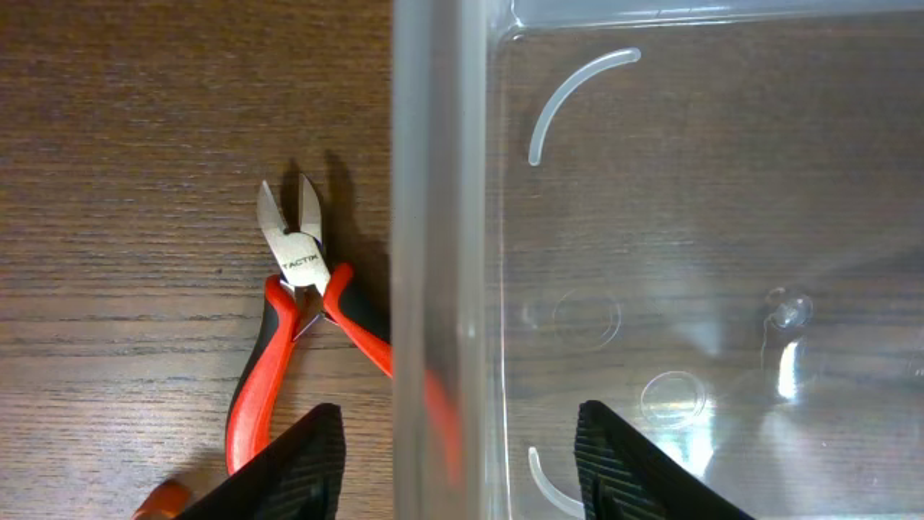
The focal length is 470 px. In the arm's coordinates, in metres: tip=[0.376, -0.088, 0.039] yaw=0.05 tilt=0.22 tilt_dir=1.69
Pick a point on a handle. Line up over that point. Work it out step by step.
Handle: pixel (264, 370)
Going straight down, the gripper lands at: (463, 330)
Error right in the image ≈ -0.057 m
Error up in the image ≈ -0.008 m
Image right, in the arm's axes = (cos(yaw), sin(yaw)) = (cos(0.05), sin(0.05)) = (0.999, 0.050)
Image up, in the arm's axes = (-sin(yaw), cos(yaw)) = (-0.050, 0.999)
Move = error right × image right + error up × image up = -0.057 × (0.999, 0.050) + (-0.008) × (-0.050, 0.999) = (-0.057, -0.011) m
Goal = tip + move = (0.376, -0.088) + (-0.057, -0.011) = (0.319, -0.099) m
Length of the move = √((-0.057)² + (-0.011)²) = 0.058 m
Lined up to begin with (within 0.02 m)? 0.058 ≥ 0.02, so no
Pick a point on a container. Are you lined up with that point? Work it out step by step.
Container: pixel (672, 275)
Going straight down, the gripper lands at: (463, 330)
Error right in the image ≈ 0.062 m
Error up in the image ≈ 0.019 m
Image right, in the arm's axes = (cos(yaw), sin(yaw)) = (cos(0.05), sin(0.05)) = (0.999, 0.050)
Image up, in the arm's axes = (-sin(yaw), cos(yaw)) = (-0.050, 0.999)
Move = error right × image right + error up × image up = 0.062 × (0.999, 0.050) + 0.019 × (-0.050, 0.999) = (0.061, 0.022) m
Goal = tip + move = (0.376, -0.088) + (0.061, 0.022) = (0.437, -0.066) m
Length of the move = √(0.061² + 0.022²) = 0.065 m
Lined up (within 0.02 m)? 0.065 ≥ 0.02, so no
